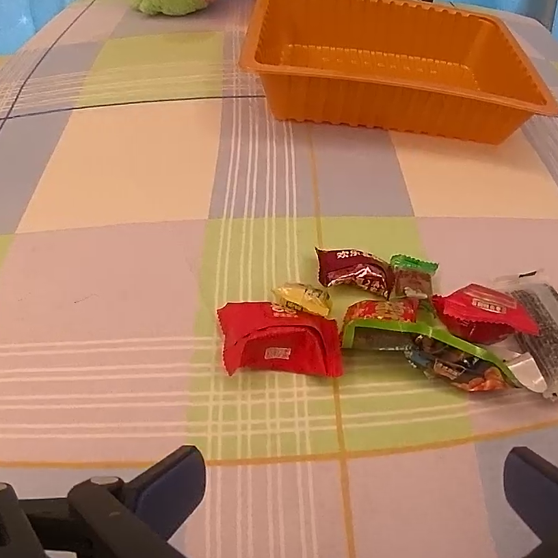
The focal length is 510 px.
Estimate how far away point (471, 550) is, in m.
0.226
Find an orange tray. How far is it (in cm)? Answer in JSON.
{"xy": [336, 57], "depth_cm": 49.6}
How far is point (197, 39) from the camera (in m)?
0.506
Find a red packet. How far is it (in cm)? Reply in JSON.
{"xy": [264, 336], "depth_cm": 25.2}
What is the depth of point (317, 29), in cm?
49.0
